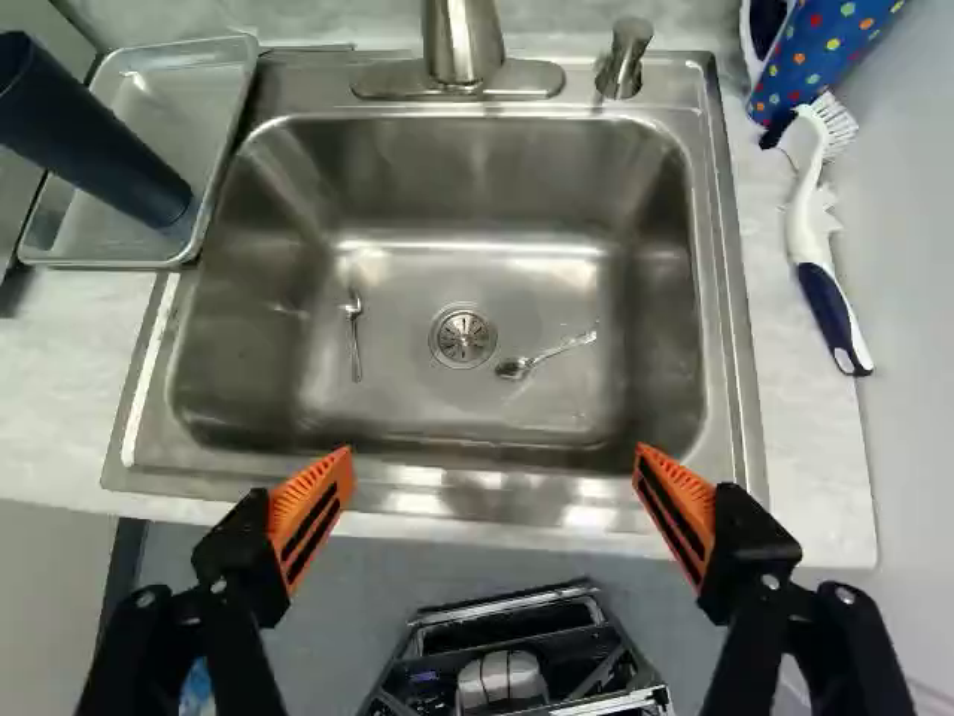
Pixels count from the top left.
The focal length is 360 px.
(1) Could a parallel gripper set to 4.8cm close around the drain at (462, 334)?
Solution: no
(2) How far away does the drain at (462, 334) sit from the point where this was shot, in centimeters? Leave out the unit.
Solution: 59.6
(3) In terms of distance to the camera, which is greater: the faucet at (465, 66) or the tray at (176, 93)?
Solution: tray
